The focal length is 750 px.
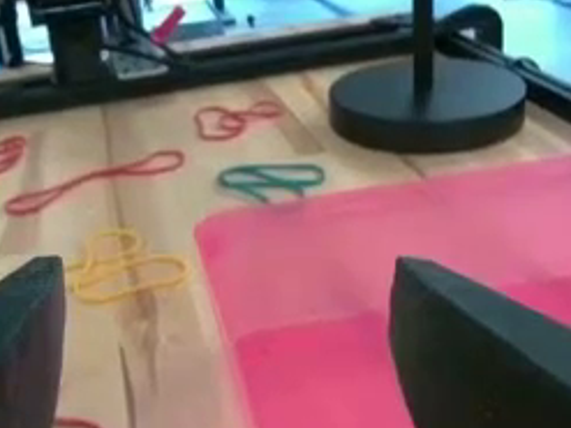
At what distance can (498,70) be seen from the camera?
2.193 feet

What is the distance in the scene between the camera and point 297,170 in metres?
0.573

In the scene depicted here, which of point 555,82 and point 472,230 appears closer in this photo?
point 472,230

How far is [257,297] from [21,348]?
0.313m

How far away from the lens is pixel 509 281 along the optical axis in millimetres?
424

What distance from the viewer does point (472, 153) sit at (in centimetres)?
58.2

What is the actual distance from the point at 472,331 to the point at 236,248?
0.292 metres

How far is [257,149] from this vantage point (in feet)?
2.003

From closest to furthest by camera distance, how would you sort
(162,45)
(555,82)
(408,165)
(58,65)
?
(408,165) → (555,82) → (58,65) → (162,45)

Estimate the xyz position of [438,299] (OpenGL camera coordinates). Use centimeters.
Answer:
(1.8, -1.0, -9.5)

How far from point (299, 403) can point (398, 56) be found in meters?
0.536

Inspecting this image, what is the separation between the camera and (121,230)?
0.502 meters

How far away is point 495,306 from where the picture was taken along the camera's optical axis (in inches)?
3.65

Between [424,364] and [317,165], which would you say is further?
[317,165]

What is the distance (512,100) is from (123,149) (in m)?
0.312

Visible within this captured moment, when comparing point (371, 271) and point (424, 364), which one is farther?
point (371, 271)

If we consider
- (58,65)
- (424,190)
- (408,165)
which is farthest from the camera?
(58,65)

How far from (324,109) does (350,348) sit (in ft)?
1.114

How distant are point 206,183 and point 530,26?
11.616ft

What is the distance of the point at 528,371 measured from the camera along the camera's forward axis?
0.078 m

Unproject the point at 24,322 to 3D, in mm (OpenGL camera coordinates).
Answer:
(-29, -12, -81)

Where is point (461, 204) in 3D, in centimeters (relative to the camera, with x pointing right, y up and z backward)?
(8.8, 0.5, -40.2)

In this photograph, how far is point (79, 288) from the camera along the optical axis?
44.2 cm
